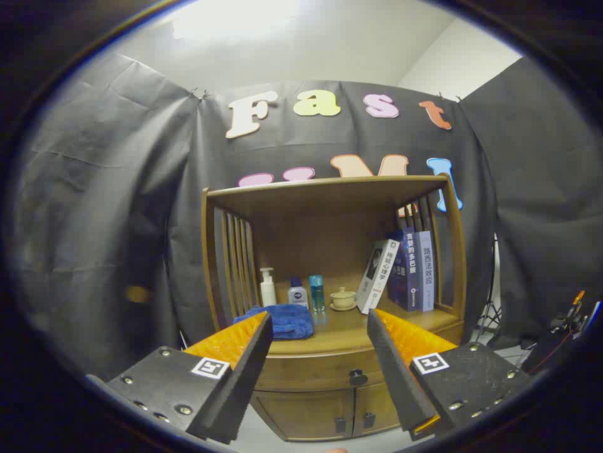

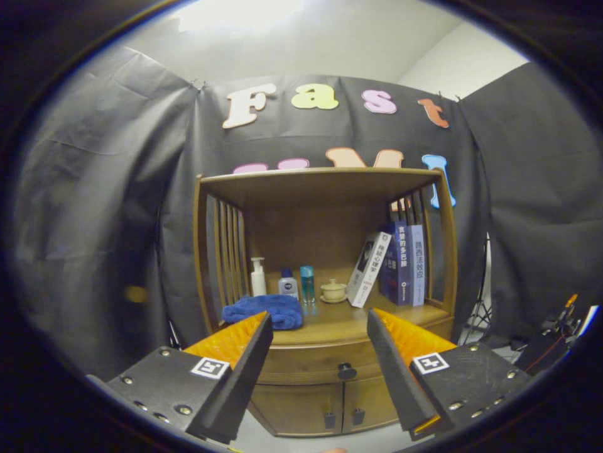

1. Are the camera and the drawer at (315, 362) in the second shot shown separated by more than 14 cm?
Yep
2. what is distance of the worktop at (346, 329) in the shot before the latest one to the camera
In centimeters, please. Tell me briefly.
Close to 43.9 cm.
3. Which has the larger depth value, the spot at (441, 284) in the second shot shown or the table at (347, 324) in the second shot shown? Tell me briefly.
The spot at (441, 284) in the second shot shown is farther.
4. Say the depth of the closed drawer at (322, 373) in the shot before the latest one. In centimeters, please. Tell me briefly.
Close to 32.0 cm.
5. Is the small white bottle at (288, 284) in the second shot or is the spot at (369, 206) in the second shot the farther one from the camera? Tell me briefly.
It would be the spot at (369, 206) in the second shot.
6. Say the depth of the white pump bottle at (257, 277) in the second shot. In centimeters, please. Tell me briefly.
The camera is 62.5 cm from the white pump bottle at (257, 277) in the second shot.
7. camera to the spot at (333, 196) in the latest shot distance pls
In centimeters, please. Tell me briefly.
61.0 cm from the camera.
